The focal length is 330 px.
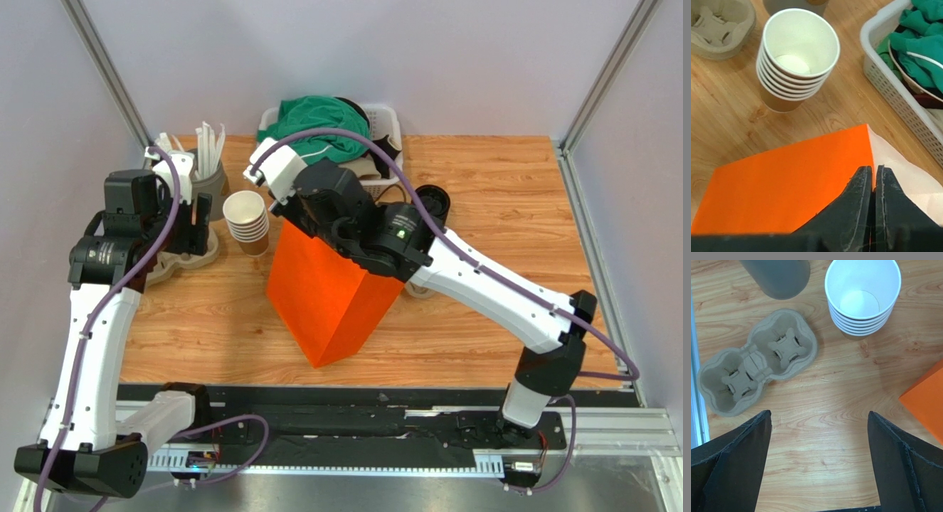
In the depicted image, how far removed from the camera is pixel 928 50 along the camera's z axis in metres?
0.446

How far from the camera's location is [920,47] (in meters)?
0.451

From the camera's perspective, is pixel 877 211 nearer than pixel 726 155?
Yes

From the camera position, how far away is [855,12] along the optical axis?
62.0 cm

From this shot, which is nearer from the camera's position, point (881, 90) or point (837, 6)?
point (881, 90)

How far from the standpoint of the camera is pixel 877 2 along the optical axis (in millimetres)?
642

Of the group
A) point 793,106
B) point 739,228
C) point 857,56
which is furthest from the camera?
point 857,56

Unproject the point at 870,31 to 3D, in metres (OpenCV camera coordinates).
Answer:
(0.080, -0.140, 0.490)

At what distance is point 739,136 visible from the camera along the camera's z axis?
19.81 inches

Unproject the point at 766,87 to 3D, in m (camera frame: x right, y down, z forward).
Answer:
(-0.062, -0.048, 0.439)

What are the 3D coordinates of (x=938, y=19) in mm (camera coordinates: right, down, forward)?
(177, -155, 469)

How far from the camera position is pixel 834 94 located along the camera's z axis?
1.835 feet

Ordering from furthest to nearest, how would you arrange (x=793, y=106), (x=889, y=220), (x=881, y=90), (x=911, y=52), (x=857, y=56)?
(x=857, y=56)
(x=881, y=90)
(x=793, y=106)
(x=911, y=52)
(x=889, y=220)

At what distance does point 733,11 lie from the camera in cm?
51.3

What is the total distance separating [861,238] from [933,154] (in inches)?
20.09

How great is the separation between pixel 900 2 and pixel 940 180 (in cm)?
30.5

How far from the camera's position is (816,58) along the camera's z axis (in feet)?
1.504

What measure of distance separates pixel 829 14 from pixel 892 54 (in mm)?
165

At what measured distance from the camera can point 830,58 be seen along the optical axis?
416 mm

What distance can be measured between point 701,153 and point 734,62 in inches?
5.82

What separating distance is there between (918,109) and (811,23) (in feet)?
0.614

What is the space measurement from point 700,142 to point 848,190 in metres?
0.413

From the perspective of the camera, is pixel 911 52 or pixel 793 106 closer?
pixel 911 52
